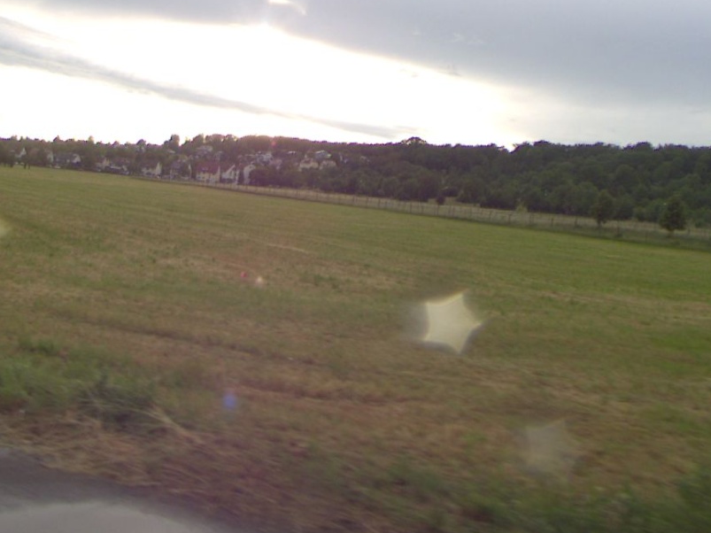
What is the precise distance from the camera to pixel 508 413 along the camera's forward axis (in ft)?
24.0

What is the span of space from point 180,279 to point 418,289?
6.25 m

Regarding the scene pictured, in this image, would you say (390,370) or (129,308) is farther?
(129,308)

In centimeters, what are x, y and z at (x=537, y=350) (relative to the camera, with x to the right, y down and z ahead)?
(217, 97, 1113)

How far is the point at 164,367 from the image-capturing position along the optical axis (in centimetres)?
714

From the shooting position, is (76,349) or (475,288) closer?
(76,349)

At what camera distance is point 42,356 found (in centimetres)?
699

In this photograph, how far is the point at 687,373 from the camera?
10.9 m

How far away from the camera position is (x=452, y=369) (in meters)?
8.89

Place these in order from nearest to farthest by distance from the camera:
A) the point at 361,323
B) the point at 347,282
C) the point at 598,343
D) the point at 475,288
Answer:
1. the point at 361,323
2. the point at 598,343
3. the point at 347,282
4. the point at 475,288

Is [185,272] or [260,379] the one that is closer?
[260,379]

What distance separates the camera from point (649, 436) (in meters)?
7.29

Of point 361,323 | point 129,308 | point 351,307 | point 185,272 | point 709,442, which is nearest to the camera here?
point 709,442

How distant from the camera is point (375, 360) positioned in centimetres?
893

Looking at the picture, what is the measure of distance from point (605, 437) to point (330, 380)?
7.47ft

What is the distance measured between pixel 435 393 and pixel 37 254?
14.2 meters

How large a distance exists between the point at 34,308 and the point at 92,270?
25.5ft

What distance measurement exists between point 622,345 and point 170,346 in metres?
6.97

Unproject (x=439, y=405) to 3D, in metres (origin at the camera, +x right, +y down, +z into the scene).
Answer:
(0.67, 1.10, 7.47)

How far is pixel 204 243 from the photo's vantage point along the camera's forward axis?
29762mm

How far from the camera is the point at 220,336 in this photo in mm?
8882

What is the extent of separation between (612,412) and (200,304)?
5.60 m

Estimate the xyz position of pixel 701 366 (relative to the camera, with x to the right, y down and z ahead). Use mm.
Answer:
(4226, 1184, 11562)
